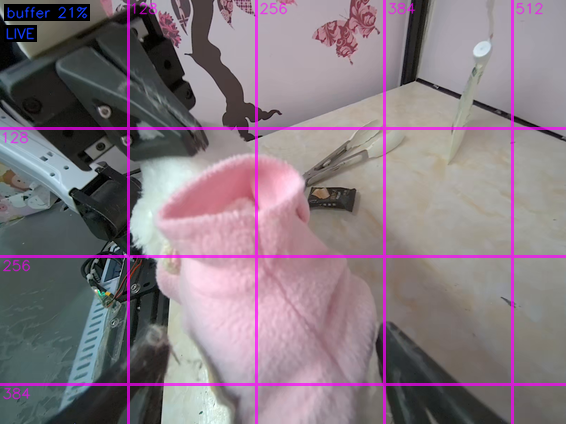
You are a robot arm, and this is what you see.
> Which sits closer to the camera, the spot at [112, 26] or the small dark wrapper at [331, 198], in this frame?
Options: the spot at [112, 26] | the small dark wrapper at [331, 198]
the spot at [112, 26]
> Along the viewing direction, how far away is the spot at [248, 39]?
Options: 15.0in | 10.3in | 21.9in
21.9in
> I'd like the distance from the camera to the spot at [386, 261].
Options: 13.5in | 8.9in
13.5in
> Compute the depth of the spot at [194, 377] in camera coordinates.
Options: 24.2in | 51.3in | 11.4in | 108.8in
11.4in
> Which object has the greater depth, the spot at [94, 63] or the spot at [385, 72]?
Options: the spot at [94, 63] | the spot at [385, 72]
the spot at [385, 72]
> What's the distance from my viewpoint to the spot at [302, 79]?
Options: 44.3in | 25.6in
25.6in
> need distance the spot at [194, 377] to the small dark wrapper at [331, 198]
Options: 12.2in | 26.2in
12.2in
